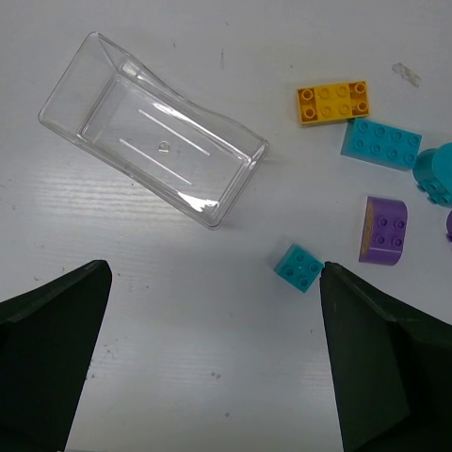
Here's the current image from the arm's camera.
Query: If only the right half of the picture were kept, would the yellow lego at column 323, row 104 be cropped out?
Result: no
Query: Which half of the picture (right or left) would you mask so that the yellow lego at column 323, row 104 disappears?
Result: right
